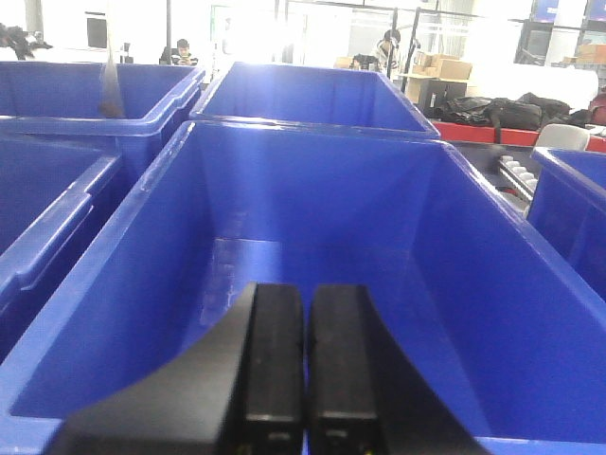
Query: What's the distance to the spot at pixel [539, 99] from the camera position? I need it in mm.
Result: 2664 mm
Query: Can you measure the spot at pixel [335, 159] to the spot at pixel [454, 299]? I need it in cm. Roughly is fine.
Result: 23 cm
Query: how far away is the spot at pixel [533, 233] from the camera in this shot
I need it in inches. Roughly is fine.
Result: 16 in
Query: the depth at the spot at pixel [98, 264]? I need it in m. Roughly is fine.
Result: 0.31 m
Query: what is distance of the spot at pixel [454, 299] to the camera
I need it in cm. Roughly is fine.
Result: 52 cm
